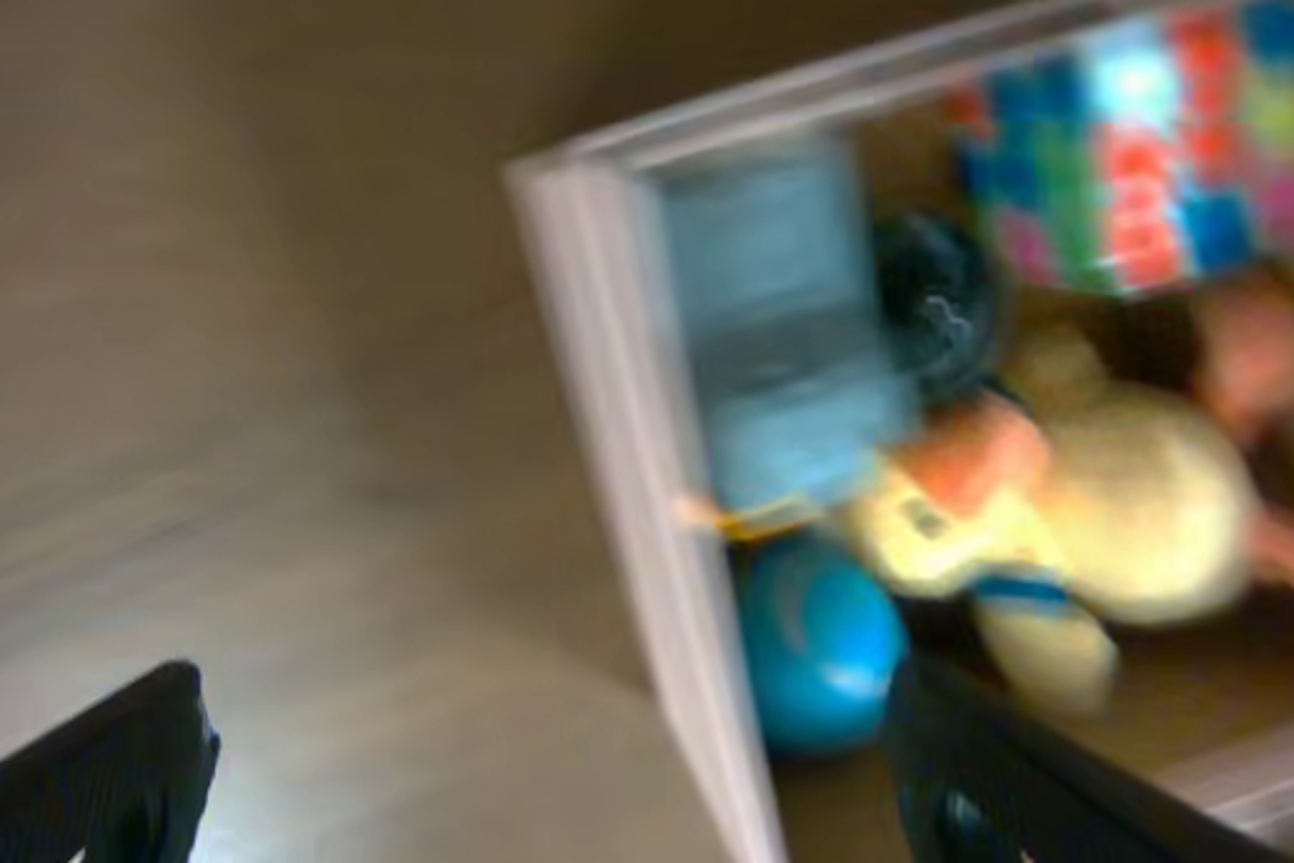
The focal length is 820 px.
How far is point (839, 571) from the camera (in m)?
0.232
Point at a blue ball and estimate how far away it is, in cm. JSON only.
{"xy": [822, 629], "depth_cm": 22.5}
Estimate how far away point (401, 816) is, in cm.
27.7
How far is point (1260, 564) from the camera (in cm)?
21.4
